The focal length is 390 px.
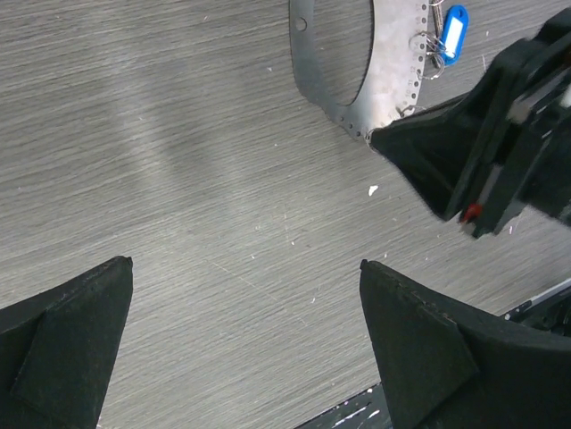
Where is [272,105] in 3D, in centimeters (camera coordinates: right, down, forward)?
(-1.0, -7.8, 27.6)

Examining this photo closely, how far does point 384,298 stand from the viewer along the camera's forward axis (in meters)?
0.123

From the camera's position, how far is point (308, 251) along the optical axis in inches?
12.43

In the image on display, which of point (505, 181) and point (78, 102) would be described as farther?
point (78, 102)

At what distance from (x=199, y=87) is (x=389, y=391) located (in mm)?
211

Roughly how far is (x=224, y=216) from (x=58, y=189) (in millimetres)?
110

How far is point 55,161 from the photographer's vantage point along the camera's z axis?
223 millimetres

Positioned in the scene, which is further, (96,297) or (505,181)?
(505,181)

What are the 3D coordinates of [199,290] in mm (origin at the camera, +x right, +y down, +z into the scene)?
(-64, 57, 282)

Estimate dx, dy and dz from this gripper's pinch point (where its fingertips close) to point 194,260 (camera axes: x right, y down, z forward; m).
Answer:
(-0.051, 0.015, 0.127)

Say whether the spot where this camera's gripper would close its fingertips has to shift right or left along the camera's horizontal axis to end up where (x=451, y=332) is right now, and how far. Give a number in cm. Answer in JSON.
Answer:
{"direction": "right", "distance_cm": 5.1}

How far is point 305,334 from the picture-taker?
0.332 meters

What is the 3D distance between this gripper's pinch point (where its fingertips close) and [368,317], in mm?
49

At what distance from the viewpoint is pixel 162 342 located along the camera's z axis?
0.278 m

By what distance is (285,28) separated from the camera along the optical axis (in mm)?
269

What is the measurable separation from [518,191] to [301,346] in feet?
0.703

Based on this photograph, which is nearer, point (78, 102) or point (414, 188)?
point (78, 102)

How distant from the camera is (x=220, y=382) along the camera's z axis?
12.04 inches

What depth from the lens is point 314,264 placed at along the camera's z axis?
32.1 centimetres

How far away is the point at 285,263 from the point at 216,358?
3.68 inches

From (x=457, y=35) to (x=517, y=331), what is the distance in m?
0.317

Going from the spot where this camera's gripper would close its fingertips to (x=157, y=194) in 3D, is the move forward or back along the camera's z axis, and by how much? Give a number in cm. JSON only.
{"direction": "forward", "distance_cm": 10.6}

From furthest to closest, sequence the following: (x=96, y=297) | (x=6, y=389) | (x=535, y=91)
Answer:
(x=535, y=91) > (x=96, y=297) > (x=6, y=389)

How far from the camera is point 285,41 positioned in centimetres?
27.0

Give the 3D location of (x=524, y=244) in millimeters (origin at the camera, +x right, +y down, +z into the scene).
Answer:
(253, 32, 432)

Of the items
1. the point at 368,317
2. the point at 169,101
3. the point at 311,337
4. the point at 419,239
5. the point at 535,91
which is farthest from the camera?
the point at 419,239

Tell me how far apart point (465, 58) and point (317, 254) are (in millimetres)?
210
